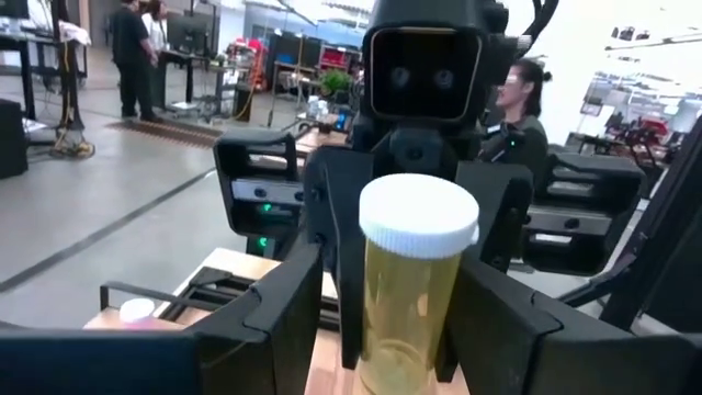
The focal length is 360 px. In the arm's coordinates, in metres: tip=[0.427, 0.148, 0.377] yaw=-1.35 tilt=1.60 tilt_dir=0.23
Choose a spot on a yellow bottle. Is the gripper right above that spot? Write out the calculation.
Yellow bottle: at (418, 214)
Where the gripper would land: (386, 262)
Gap right in the image ≈ 0.002 m
Gap up in the image ≈ -0.016 m (measured in the arm's xy plane; from this camera angle, the point appears above the landing spot)
Image right, in the arm's axes = (cos(yaw), sin(yaw)) = (cos(-1.35), sin(-1.35)) = (0.219, -0.976)
Image up, in the arm's axes = (-sin(yaw), cos(yaw)) = (0.976, 0.219)
Move = gap right * image right + gap up * image up = 0.002 * (0.219, -0.976) + (-0.016) * (0.976, 0.219) = (-0.015, -0.005) m
Goal = tip + move = (0.427, 0.148) + (-0.015, -0.005) = (0.412, 0.143) m
Length of the move = sqrt((-0.015)^2 + (-0.005)^2) = 0.016 m
Lined up (within 0.02 m)? 0.016 < 0.02, so yes
